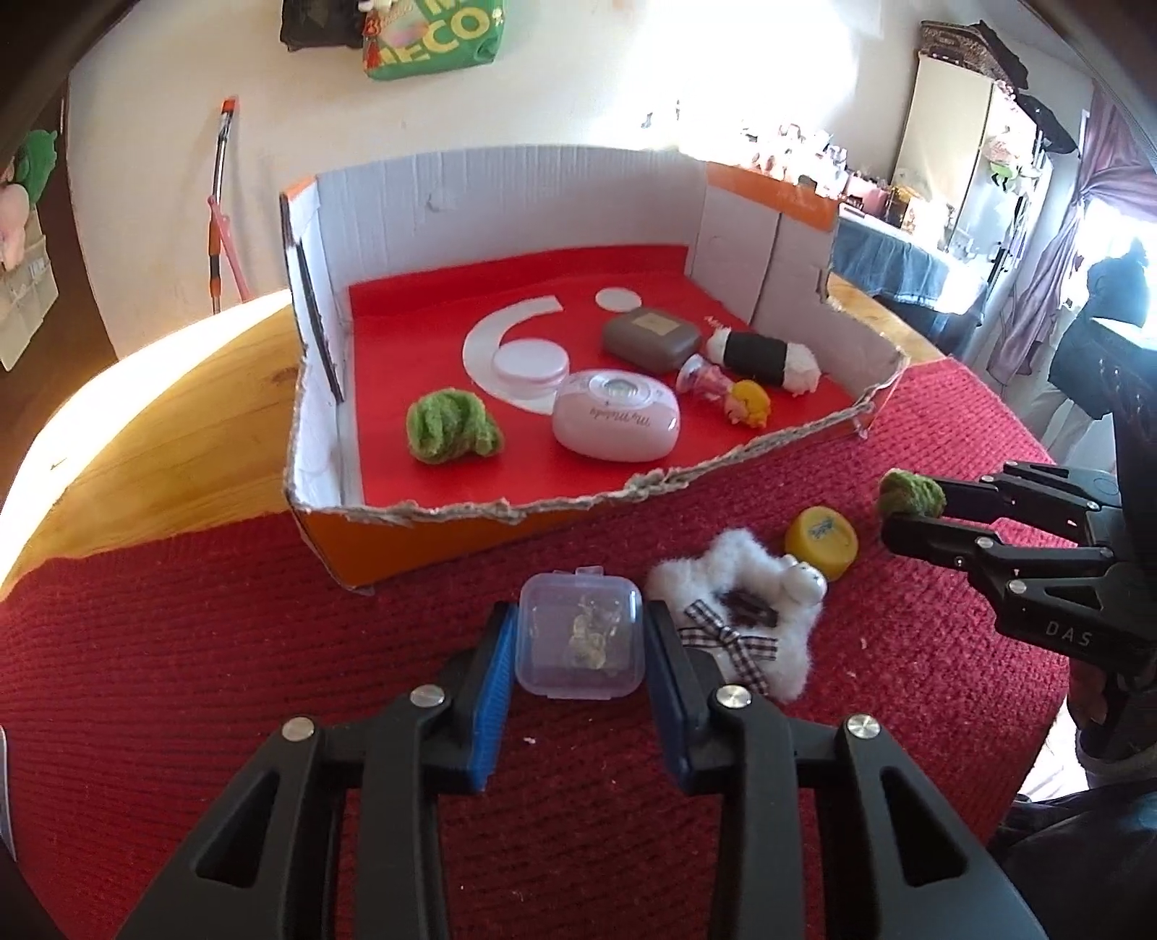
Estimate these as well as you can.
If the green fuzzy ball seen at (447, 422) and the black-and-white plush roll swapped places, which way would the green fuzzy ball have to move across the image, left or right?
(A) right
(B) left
A
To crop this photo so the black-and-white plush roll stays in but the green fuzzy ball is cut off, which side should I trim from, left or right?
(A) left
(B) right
A
